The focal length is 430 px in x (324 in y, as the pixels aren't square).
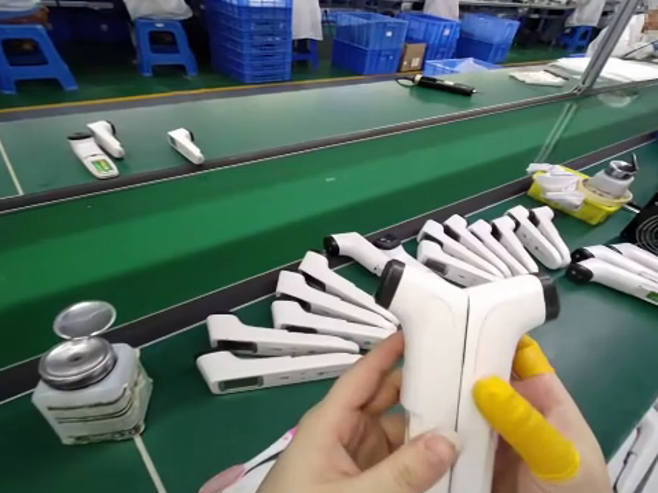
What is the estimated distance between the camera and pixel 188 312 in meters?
0.476

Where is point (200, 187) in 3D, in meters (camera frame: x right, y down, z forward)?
(-0.208, -0.131, 0.721)

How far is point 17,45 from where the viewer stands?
2.720 metres

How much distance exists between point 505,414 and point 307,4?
12.312 feet

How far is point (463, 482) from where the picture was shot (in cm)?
18.7

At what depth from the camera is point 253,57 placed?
2917 mm

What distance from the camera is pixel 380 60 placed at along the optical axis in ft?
11.673

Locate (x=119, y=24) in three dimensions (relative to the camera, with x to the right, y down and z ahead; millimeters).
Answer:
(-1991, -2801, 3954)

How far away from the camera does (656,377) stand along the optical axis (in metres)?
0.450

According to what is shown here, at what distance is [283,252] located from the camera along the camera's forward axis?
55.8cm

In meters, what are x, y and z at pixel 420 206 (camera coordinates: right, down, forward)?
(0.144, -0.084, 0.661)

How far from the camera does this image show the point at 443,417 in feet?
0.627

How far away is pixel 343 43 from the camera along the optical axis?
3.485 m

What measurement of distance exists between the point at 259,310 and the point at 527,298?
338mm

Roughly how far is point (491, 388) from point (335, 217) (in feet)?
1.567
